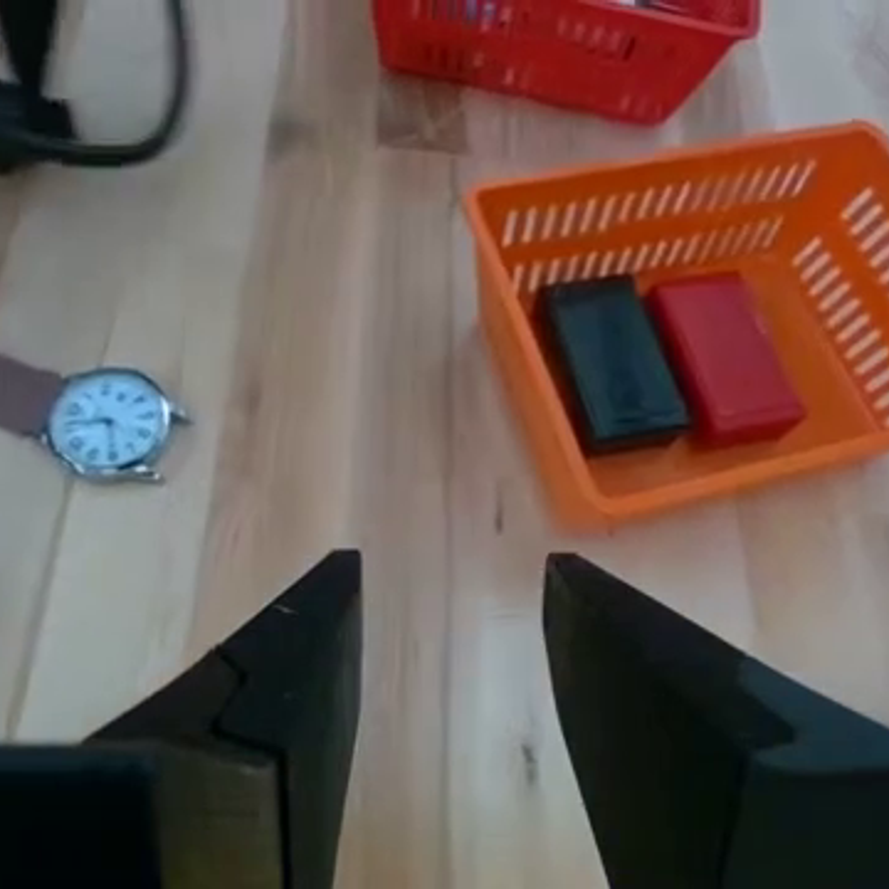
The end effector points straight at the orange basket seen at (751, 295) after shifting 132 mm to the right and 3 mm up.
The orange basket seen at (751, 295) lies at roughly 307 mm from the camera.
